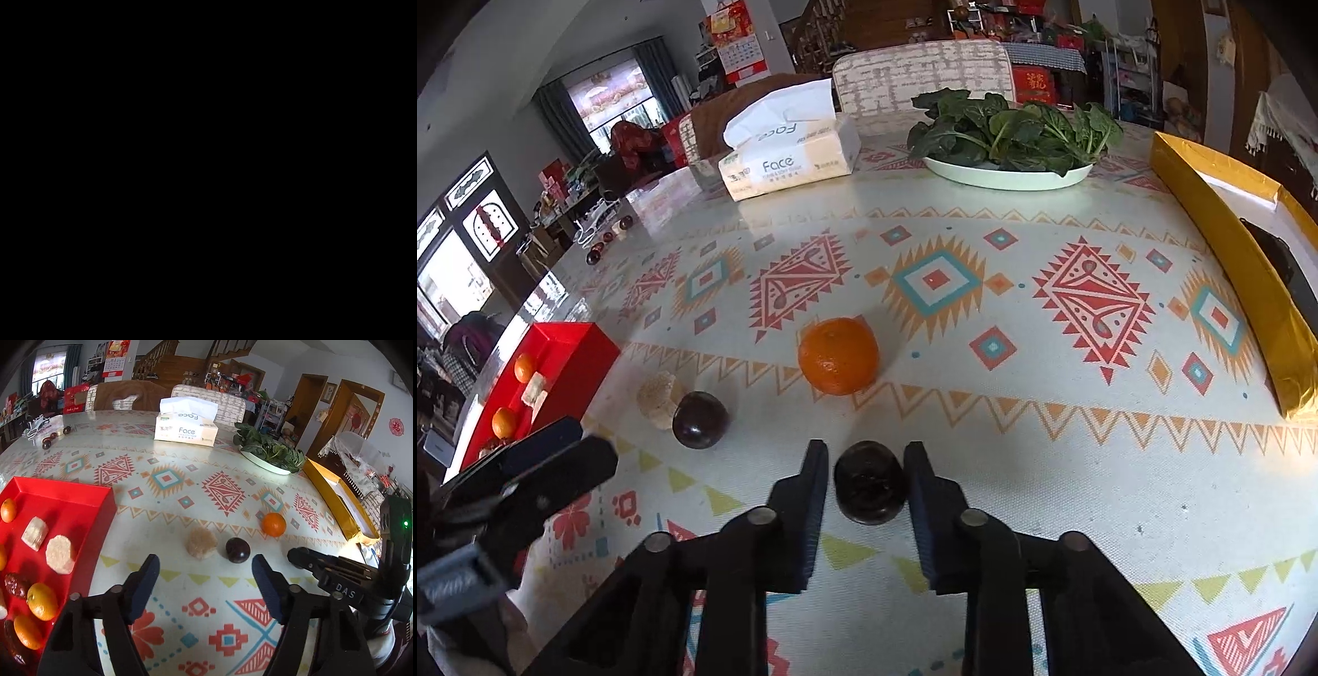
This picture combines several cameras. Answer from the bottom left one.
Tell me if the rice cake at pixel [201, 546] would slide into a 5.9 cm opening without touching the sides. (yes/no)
yes
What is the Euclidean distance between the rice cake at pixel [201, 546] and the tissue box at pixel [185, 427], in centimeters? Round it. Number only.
26
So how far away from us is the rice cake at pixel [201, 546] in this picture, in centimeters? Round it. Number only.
15
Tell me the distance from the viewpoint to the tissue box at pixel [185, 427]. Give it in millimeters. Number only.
299
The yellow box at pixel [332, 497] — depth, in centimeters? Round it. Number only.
31
